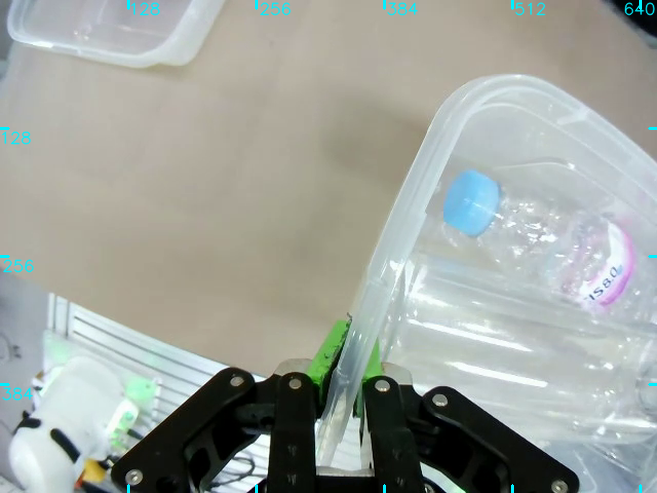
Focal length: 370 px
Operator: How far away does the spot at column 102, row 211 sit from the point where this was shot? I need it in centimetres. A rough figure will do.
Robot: 35
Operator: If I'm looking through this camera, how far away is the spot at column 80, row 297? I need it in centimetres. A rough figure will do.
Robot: 37
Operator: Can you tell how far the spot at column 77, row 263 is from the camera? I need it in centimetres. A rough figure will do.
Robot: 36
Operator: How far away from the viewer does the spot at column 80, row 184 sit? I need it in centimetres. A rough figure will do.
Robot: 34
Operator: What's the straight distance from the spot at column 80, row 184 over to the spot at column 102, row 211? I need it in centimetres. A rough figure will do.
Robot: 4
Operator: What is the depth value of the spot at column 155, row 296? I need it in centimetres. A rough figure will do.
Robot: 38
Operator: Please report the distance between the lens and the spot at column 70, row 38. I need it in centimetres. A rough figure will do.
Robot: 30
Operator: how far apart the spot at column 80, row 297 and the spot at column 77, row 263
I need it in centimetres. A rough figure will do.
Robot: 4
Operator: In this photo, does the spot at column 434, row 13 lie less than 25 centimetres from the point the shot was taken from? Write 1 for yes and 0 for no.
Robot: 0
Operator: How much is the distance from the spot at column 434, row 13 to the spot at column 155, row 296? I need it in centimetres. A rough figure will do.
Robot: 42
